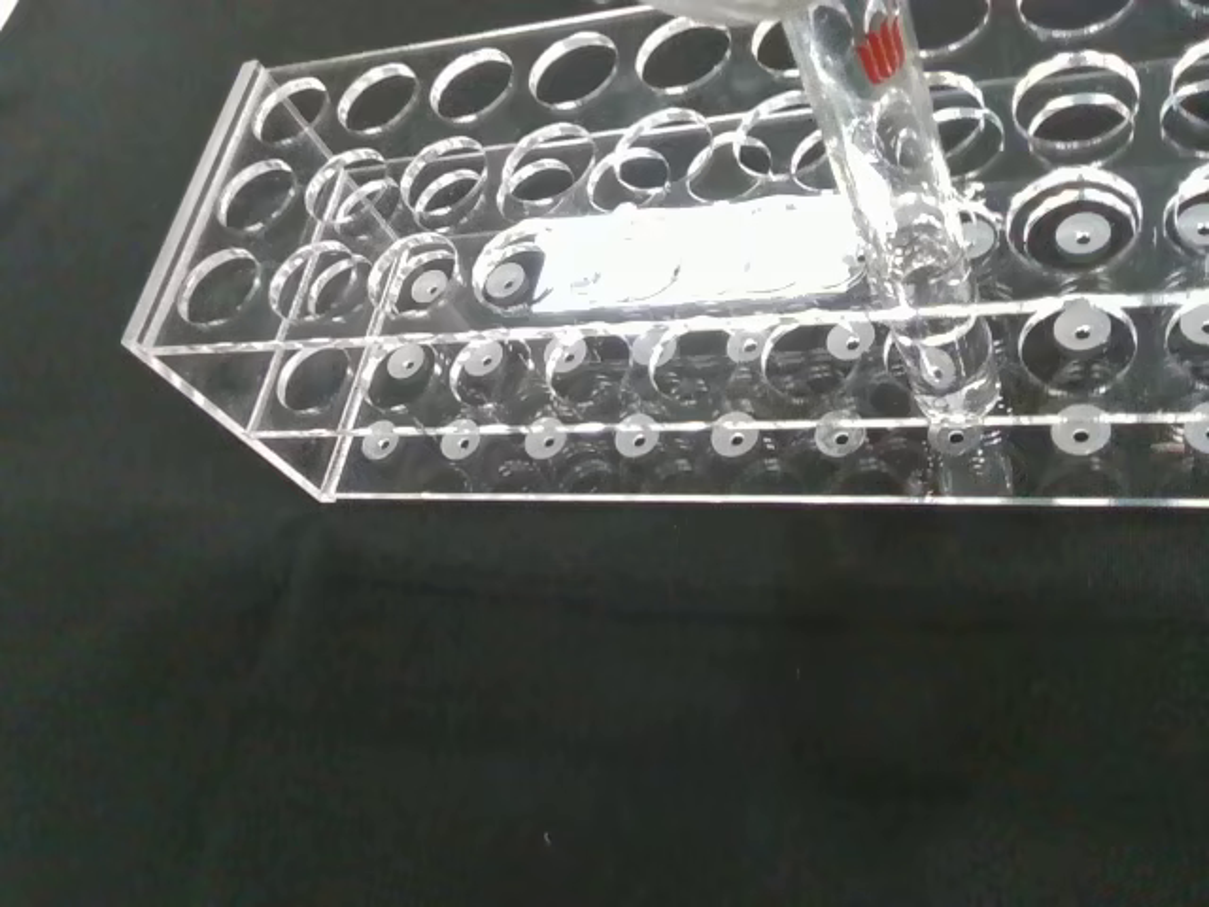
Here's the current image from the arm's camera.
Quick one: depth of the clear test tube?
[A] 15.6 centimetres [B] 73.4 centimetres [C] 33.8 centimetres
[A]
